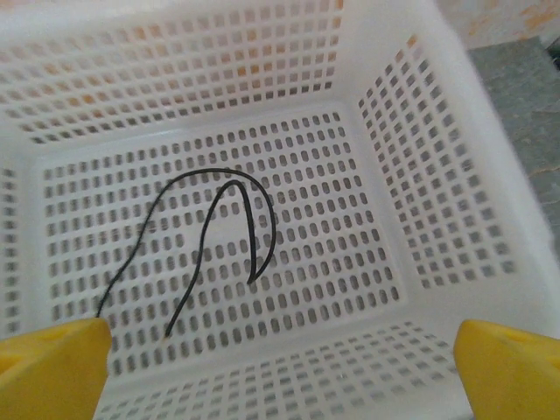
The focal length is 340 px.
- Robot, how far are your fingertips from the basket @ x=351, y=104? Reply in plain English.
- The distance separating the basket from the fingertips is 0.248 meters.
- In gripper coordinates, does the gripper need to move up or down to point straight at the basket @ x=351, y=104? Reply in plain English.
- For pointing at the basket @ x=351, y=104, the required vertical shift in the tool frame is up.
